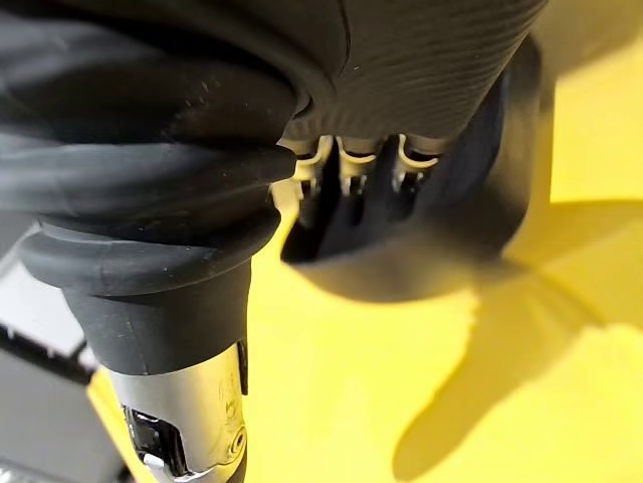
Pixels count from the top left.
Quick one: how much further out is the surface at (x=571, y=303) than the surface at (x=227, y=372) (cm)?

6.5

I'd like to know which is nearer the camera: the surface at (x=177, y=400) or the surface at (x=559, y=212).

surface at (x=177, y=400)

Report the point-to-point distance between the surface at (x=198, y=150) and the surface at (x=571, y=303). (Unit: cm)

16.5

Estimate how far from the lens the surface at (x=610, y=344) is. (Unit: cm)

12.3

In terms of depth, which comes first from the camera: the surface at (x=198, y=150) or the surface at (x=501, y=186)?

surface at (x=198, y=150)

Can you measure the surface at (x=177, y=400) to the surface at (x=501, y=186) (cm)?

15.0

